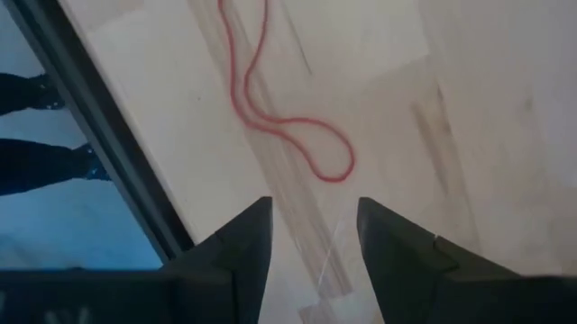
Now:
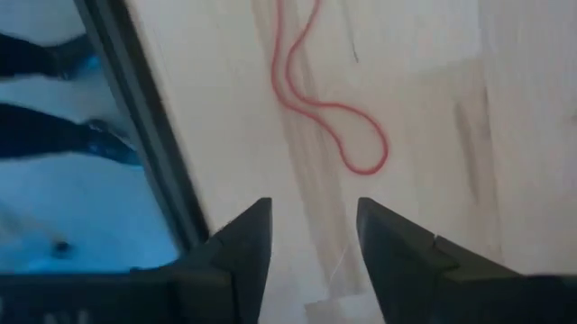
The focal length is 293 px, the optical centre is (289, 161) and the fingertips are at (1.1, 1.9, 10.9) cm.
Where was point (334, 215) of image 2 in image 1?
[312, 222]
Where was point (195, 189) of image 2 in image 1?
[172, 202]
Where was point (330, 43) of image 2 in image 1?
[283, 62]
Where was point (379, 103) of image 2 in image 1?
[339, 113]
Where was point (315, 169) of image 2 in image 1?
[287, 181]
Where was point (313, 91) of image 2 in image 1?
[273, 108]
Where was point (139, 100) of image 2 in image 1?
[102, 123]
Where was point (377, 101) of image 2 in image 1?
[336, 111]
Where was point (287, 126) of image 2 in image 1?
[253, 143]
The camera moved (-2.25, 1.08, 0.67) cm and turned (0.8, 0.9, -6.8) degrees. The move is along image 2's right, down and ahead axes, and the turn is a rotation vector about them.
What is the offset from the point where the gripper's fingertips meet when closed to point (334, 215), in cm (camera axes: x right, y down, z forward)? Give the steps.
Match in image 1: (312, 222)
Lens distortion: small
Without the rotation = (312, 222) rotated by (-0.8, -0.9, 6.8) degrees = (300, 228)
Shift in x = 300 - 334 = -34 px
Pixels from centre = 300 - 289 = 11 px
Depth = (focal length · move right - pixels from centre · move ahead) / shift = (293 · (-2.25) - 11 · 0.67) / (-34) = (-659.25 - 7.37) / (-34) = -666.62 / (-34) = 19.6 cm
Right of the camera = (x - centre x) · depth / focal length = (334 - 289) · 19.6 / 293 = 3.0 cm
Down from the camera = (y - centre y) · depth / focal length = (215 - 161) · 19.6 / 293 = 3.6 cm
Offset = (right, down, depth) - fingertips = (3.0, 3.6, 19.6) - (1.1, 1.9, 10.9) = (1.9, 1.7, 8.7) cm
Is that point where the fingertips would close? no
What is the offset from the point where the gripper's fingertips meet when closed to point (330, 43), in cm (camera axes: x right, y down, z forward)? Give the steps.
Match in image 1: (283, 62)
Lens distortion: small
Without the rotation = (283, 62) rotated by (-0.8, -0.9, 6.8) degrees = (290, 66)
Shift in x = 290 - 330 = -40 px
Pixels from centre = 290 - 289 = 1 px
Depth = (focal length · move right - pixels from centre · move ahead) / shift = (293 · (-2.25) - 1 · 0.67) / (-40) = (-659.25 - 0.67) / (-40) = -659.92 / (-40) = 16.5 cm
Right of the camera = (x - centre x) · depth / focal length = (330 - 289) · 16.5 / 293 = 2.3 cm
Down from the camera = (y - centre y) · depth / focal length = (43 - 161) · 16.5 / 293 = -6.6 cm
Offset = (right, down, depth) - fingertips = (2.3, -6.6, 16.5) - (1.1, 1.9, 10.9) = (1.2, -8.5, 5.6) cm
Is that point where the fingertips would close? no
